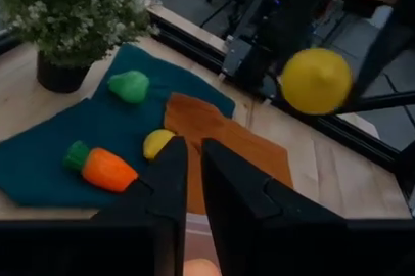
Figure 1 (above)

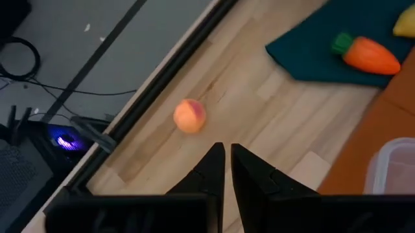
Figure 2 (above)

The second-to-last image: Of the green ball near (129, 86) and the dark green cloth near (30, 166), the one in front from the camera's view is the dark green cloth.
